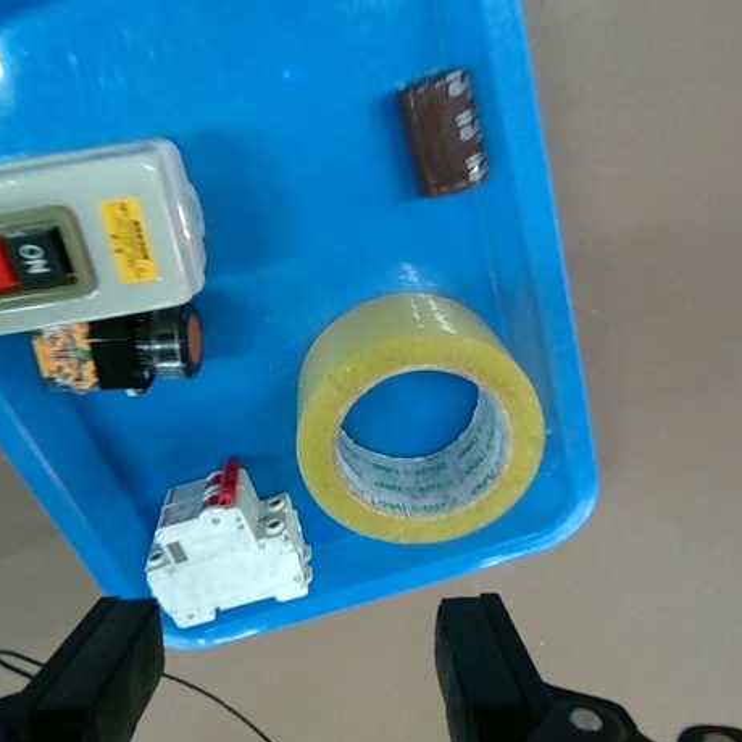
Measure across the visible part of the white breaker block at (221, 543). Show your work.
Physical size: about 6.9 cm
Endpoints: (204, 479), (239, 605)
Size in the image = sqrt((239 - 204)^2 + (605 - 479)^2) = 131 px
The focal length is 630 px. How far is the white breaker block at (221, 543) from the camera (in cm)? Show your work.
Distance = focal length * physical size / size in the image = 630 * 6.9 / 131 = 33.2 cm
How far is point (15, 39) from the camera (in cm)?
23.5
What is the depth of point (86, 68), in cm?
24.1
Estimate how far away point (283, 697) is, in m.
0.426
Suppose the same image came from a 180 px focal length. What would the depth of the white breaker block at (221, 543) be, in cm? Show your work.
Distance = focal length * physical size / size in the image = 180 * 6.9 / 131 = 9.5 cm
